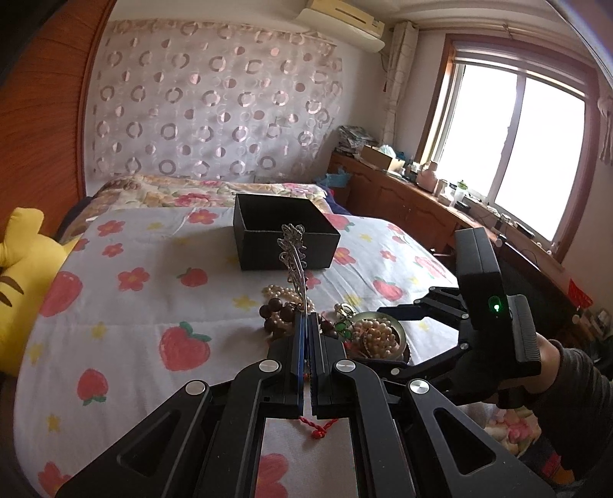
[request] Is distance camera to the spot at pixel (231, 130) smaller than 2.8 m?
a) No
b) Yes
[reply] b) Yes
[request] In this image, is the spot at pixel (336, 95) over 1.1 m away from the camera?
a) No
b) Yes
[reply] b) Yes
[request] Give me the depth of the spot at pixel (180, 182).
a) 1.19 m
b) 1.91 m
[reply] a) 1.19 m
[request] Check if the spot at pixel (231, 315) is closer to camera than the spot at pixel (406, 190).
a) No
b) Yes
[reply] b) Yes
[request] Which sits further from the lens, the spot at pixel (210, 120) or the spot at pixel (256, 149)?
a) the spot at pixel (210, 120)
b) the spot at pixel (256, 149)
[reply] b) the spot at pixel (256, 149)
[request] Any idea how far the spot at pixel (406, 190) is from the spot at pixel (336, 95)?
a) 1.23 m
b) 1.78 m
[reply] a) 1.23 m
